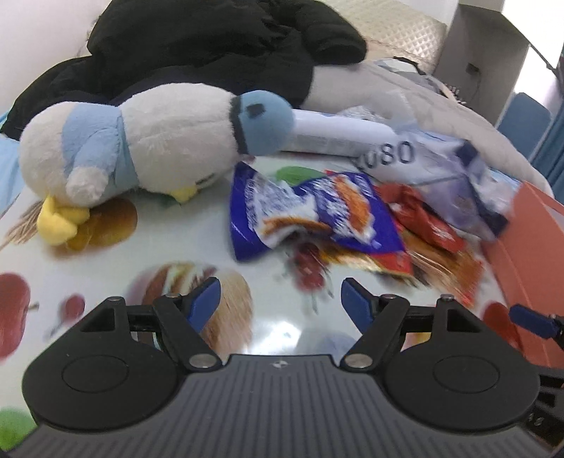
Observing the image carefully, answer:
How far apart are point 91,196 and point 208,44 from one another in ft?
1.06

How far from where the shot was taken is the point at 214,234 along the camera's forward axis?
0.23 m

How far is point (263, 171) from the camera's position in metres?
0.31

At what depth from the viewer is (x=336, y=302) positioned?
0.662ft

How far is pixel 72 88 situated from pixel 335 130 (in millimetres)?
438

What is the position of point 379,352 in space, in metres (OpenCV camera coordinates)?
(0.027, 0.036, 0.063)

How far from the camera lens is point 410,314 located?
0.09m

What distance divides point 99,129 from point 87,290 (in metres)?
0.12

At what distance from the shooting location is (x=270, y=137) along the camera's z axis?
0.23m

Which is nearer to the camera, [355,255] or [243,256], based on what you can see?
[243,256]

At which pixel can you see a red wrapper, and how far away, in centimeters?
[423,218], 27.1 centimeters

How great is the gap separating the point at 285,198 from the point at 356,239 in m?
0.08

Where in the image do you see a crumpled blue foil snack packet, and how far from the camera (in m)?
[310, 215], 0.223 m

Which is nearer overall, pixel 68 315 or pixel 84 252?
pixel 68 315

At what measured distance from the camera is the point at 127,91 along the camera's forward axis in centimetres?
31.3

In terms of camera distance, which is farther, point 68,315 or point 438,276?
point 438,276

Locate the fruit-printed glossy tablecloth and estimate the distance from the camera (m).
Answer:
(116, 246), 0.194 m

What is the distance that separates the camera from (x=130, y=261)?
0.19 metres

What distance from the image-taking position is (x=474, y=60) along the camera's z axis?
130.9 cm

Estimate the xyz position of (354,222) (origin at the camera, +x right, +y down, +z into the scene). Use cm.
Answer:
(7.1, 0.2, 24.9)
